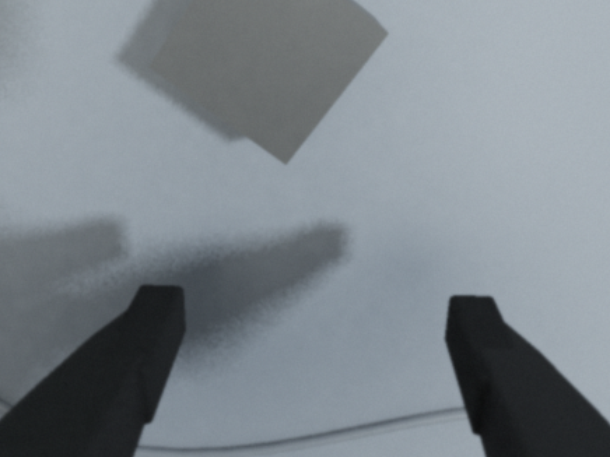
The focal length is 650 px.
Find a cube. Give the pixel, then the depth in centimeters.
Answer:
[267,42], 12.2 centimeters

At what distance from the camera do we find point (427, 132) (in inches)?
6.37

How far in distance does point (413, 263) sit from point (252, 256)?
0.142 ft

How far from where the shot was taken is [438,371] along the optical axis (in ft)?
0.62

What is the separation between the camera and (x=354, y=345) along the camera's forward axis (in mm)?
187

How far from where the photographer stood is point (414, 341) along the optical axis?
0.612 ft

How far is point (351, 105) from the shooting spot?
15.9 centimetres

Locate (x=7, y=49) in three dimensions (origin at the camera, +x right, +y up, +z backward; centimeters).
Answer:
(-7.1, 4.3, -15.5)

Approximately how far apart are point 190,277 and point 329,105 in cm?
7.4

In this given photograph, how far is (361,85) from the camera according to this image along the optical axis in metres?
0.16

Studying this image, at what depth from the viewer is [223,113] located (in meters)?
0.13

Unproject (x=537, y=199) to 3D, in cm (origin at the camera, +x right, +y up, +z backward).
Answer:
(6.1, 0.8, -16.9)

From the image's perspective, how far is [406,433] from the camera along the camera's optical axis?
0.20m
